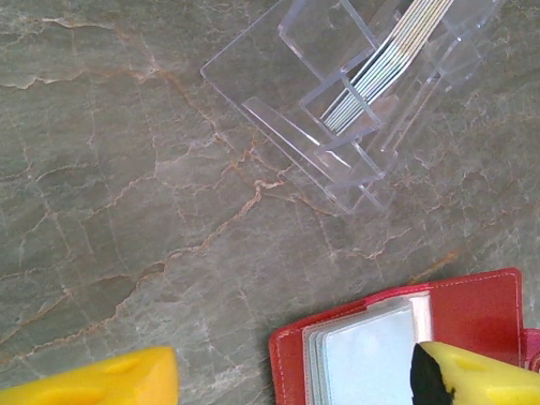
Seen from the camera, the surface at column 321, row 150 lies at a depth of 20.8 cm.
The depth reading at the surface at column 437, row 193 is 24.2 cm.
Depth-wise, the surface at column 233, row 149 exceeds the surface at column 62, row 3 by 3.0 cm.
